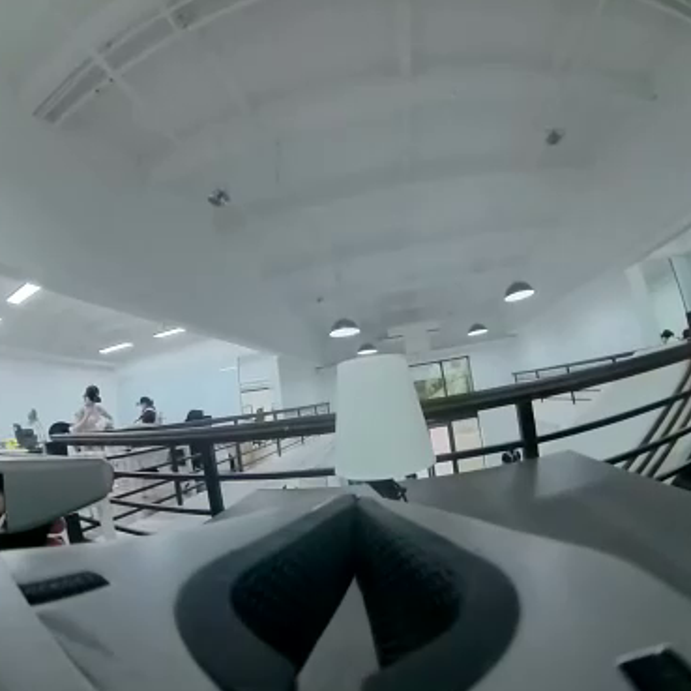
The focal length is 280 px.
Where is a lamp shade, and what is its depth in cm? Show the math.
Position in the image: (382, 422)
Edges: (384, 354), (384, 478)
Apparent size = 478 − 354 = 124 px
True size ≈ 17.3 cm
Distance from the camera = focal length × true size / apparent size = 280 × 17.3 / 124 = 39.1 cm
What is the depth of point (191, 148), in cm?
205.2
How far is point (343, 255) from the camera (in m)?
4.262
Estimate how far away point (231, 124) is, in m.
1.948
